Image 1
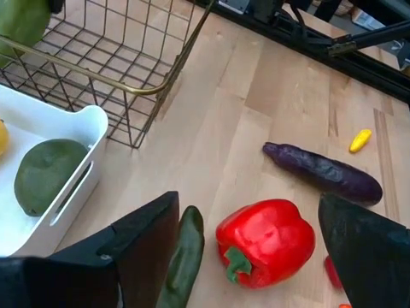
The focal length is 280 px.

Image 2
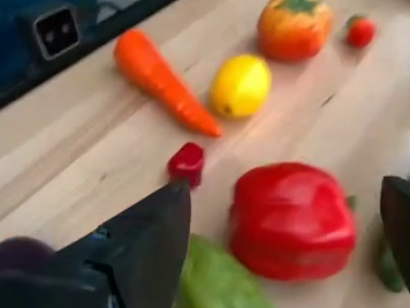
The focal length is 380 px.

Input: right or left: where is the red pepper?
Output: Right.
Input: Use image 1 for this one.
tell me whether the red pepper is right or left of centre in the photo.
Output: Right.
